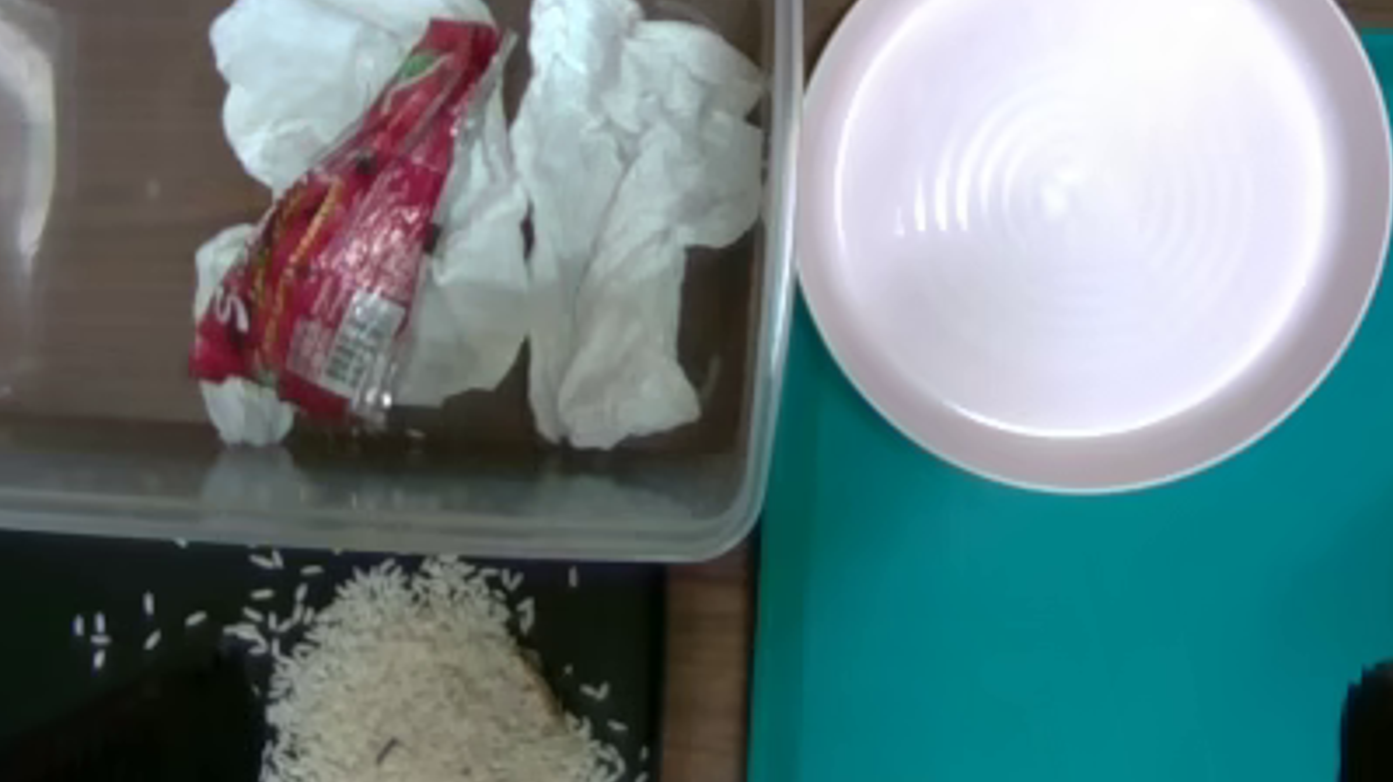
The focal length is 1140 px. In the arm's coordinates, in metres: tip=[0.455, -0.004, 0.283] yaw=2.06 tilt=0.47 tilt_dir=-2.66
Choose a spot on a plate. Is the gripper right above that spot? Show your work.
Plate: at (1094, 218)
Spot straight below the gripper: (796, 421)
Error right in the image ≈ 0.097 m
Error up in the image ≈ 0.068 m
Image right, in the arm's axes = (cos(yaw), sin(yaw)) = (cos(2.06), sin(2.06)) = (-0.470, 0.883)
Image up, in the arm's axes = (-sin(yaw), cos(yaw)) = (-0.883, -0.470)
Move = error right × image right + error up × image up = 0.097 × (-0.470, 0.883) + 0.068 × (-0.883, -0.470) = (-0.106, 0.054) m
Target = tip + move = (0.455, -0.004) + (-0.106, 0.054) = (0.349, 0.050) m
Distance to move = √((-0.106)² + 0.054²) = 0.119 m
Lined up (within 0.02 m)? 0.119 ≥ 0.02, so no
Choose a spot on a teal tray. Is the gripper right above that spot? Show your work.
Teal tray: at (1056, 668)
Spot straight below the gripper: (796, 421)
Error right in the image ≈ 0.089 m
Error up in the image ≈ -0.082 m
Image right, in the arm's axes = (cos(yaw), sin(yaw)) = (cos(2.06), sin(2.06)) = (-0.470, 0.883)
Image up, in the arm's axes = (-sin(yaw), cos(yaw)) = (-0.883, -0.470)
Move = error right × image right + error up × image up = 0.089 × (-0.470, 0.883) + (-0.082) × (-0.883, -0.470) = (0.031, 0.117) m
Target = tip + move = (0.455, -0.004) + (0.031, 0.117) = (0.486, 0.113) m
Distance to move = √(0.031² + 0.117²) = 0.121 m
Lined up (within 0.02 m)? 0.121 ≥ 0.02, so no
